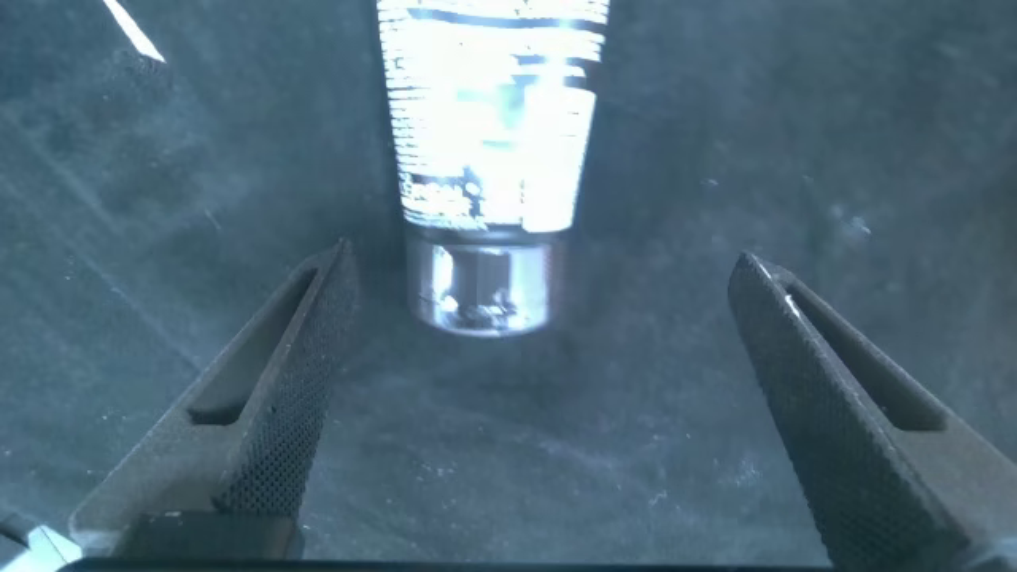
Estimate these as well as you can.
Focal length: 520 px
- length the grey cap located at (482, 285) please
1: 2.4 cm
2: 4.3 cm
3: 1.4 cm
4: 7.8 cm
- 2
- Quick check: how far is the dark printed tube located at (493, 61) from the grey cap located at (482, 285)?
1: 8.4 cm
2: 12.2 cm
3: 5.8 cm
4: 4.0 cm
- 3
